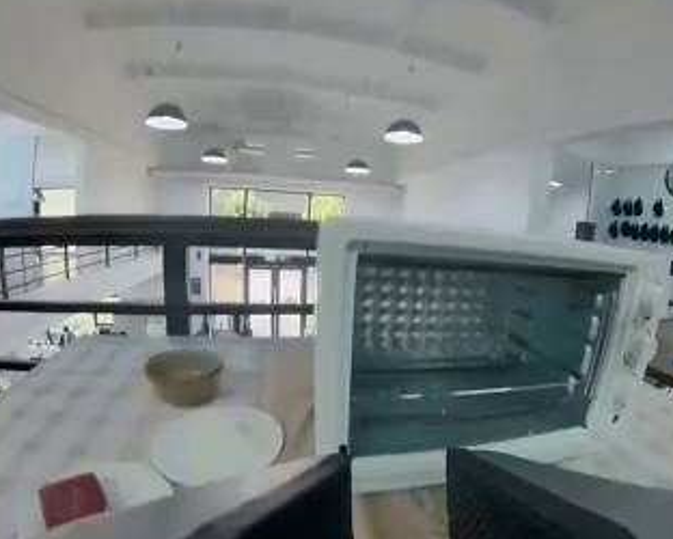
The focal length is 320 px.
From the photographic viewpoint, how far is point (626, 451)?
28.4cm

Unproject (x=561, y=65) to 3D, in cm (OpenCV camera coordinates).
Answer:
(234.8, -230.0, 270.4)

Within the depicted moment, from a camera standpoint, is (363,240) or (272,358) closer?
(363,240)

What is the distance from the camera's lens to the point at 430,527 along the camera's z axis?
23.2cm

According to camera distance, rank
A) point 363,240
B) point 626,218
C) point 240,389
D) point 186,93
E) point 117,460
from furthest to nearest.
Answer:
point 186,93 > point 626,218 > point 240,389 > point 117,460 > point 363,240

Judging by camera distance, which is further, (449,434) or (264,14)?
(264,14)

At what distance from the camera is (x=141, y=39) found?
3768 millimetres

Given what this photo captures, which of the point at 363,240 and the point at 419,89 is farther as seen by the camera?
the point at 419,89

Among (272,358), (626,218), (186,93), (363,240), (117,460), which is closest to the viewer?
(363,240)

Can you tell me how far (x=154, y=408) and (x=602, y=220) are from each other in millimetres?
5402

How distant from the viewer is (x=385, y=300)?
513mm

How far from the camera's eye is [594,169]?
3.693m

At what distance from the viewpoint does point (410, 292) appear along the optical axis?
1.690 ft

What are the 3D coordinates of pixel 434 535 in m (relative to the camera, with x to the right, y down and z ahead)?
(0.077, 0.232, 0.222)

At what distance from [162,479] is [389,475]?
0.225 metres

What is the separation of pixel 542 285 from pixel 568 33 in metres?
3.973

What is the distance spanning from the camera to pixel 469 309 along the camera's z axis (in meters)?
0.529

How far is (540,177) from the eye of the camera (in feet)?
11.518

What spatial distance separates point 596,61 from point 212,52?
483.9 cm

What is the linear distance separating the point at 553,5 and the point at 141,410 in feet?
14.543

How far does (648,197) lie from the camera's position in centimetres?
305.6

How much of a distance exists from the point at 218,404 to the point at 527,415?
41.9 cm

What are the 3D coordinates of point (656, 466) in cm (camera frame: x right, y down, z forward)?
(38.6, 24.7, 24.1)
